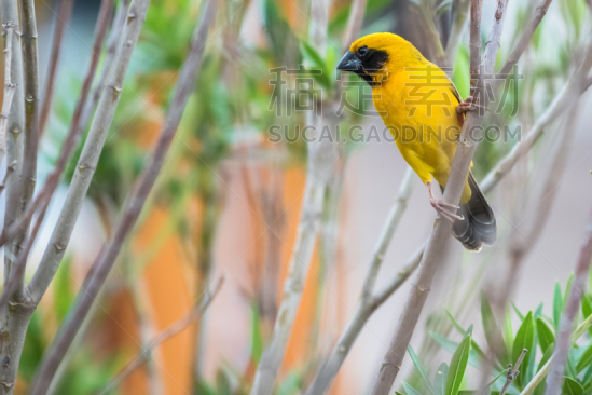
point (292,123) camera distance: 49.4 cm
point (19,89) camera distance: 28.6 cm
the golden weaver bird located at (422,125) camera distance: 44.0 cm
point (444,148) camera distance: 44.1 cm
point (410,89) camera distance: 45.3 cm
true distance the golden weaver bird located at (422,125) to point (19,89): 21.1 cm
